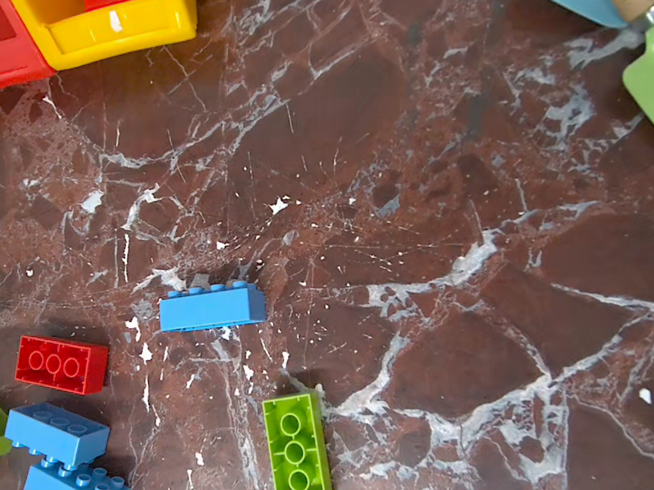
Relative to the end yellow bin at [77, 38], is steering to the left a move toward or away from it?
Toward

Which side of the image centre has room free of the studded blue brick at [46, 429], left or right?
Right

In the camera view, does sliding the green brick at [294, 422] toward the studded blue brick at [46, 429] mean moving it left or right?
Left

After turning this image 90 degrees to the left, is the end yellow bin at [77, 38] in the bottom or top half?
Bottom

